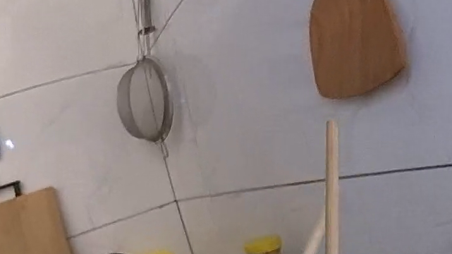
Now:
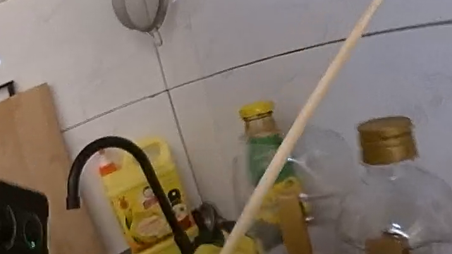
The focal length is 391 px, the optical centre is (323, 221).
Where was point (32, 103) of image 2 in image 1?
[38, 206]
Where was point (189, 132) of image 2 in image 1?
[198, 246]
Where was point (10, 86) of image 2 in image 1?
[16, 186]
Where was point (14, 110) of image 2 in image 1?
[20, 211]
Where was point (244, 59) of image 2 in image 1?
[250, 183]
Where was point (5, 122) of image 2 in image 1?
[11, 222]
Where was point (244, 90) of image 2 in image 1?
[251, 216]
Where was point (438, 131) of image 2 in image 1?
out of view
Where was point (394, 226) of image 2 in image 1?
out of view
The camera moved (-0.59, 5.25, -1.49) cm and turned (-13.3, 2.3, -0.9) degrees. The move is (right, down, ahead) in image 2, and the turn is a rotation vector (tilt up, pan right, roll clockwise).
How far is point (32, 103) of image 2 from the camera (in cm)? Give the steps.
Match in image 1: (38, 206)
Lens distortion: too large to triangulate
Estimated depth ≈ 53.0 cm
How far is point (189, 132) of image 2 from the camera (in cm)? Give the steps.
Match in image 1: (198, 246)
Lens distortion: too large to triangulate
Estimated depth ≈ 71.0 cm
